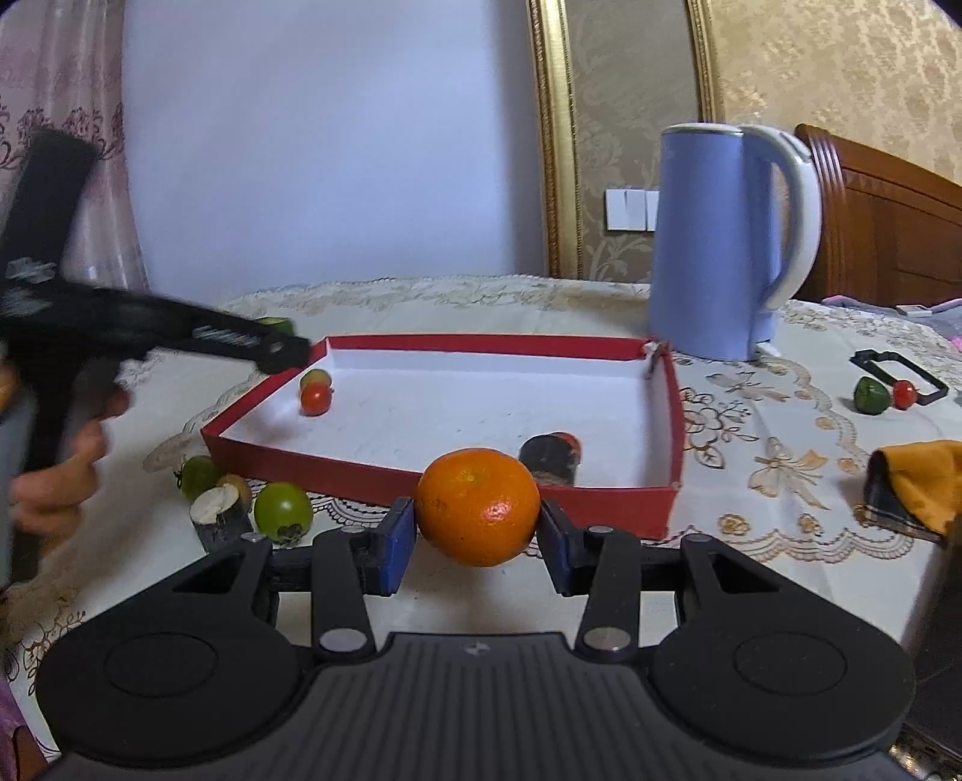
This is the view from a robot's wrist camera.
- Is the statement that the round orange mandarin at (x=478, y=506) outsizes the tall blue electric kettle in real life untrue?
- Yes
- Suppose each object is pasted where the other one was. Is the small red tomato at (x=316, y=398) now to the left or right of the tall blue electric kettle?
- Right
- Would nudging the tall blue electric kettle rightward in the camera's view give it more room from the pale-topped dark stub?
- Yes
- Which half of the photo could be discarded by mistake without losing the pale-topped dark stub, left or right?
- Right
- If the pale-topped dark stub and the small red tomato at (x=316, y=398) were towed in a line straight toward the camera, would the pale-topped dark stub be in front?
- Yes
- With the tall blue electric kettle in the right hand and the round orange mandarin at (x=478, y=506) in the left, each pinched across its width, which hand has the larger gap between its fingers, left arm or right arm?
- Right arm
